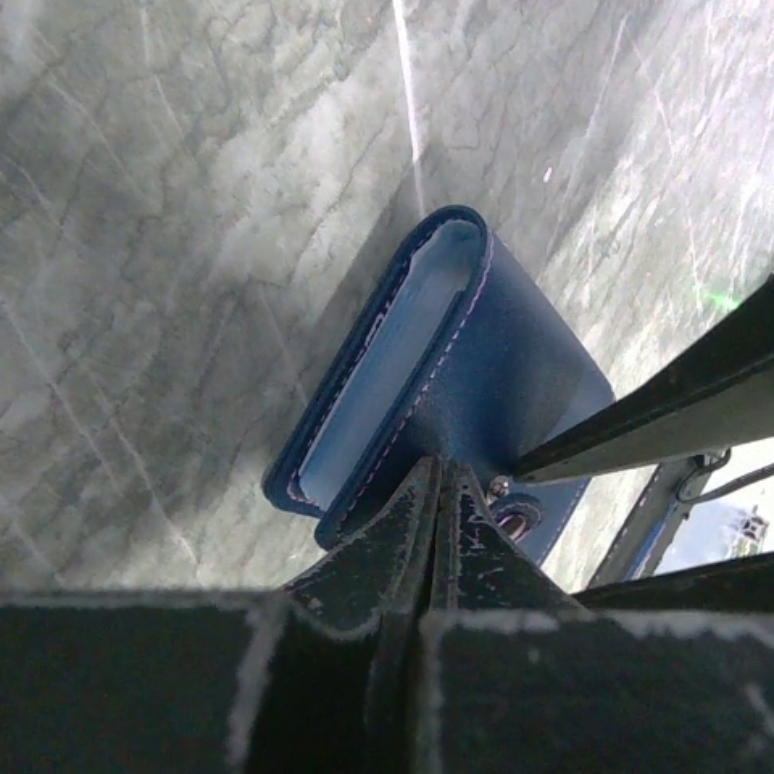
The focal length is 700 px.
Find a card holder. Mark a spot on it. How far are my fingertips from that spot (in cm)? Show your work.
Where the fingertips would meet: at (443, 473), depth ≈ 14.9 cm
Card holder: at (461, 378), depth ≈ 14.5 cm
Forward = object depth − fingertip depth = 14.5 − 14.9 = -0.4 cm
Right of the fingertips ≈ 0.4 cm
Down from the fingertips ≈ -2.0 cm
Straight-line distance = √(forward² + right² + down²) = √((-0.4)² + 0.4² + (-2.0)²) = 2.1 cm
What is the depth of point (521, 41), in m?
0.15
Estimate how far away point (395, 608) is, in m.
0.07
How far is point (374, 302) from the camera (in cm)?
14.7
